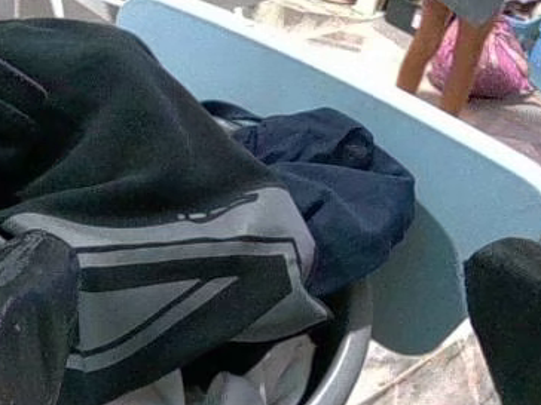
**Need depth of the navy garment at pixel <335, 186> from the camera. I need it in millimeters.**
About 367 mm.

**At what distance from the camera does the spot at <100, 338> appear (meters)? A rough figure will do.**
About 0.23 m.

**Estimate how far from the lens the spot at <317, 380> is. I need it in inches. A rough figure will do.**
About 13 in.

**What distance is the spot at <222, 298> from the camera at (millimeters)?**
About 251 mm.

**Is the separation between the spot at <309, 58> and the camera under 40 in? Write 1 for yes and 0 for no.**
1

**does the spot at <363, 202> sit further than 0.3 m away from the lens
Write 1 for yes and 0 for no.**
1

